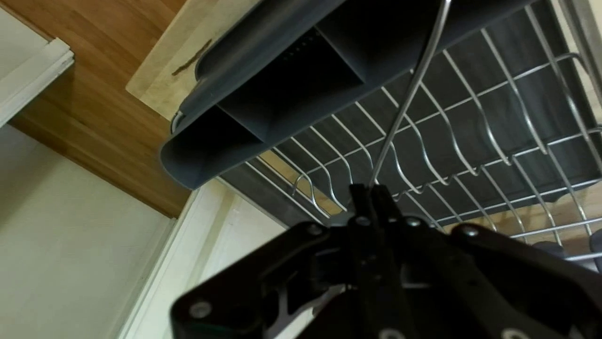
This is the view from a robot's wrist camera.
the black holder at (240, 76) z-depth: 219mm
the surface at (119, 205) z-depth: 2567mm
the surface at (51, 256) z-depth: 2155mm
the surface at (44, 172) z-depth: 2309mm
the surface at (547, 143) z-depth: 330mm
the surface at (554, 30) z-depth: 255mm
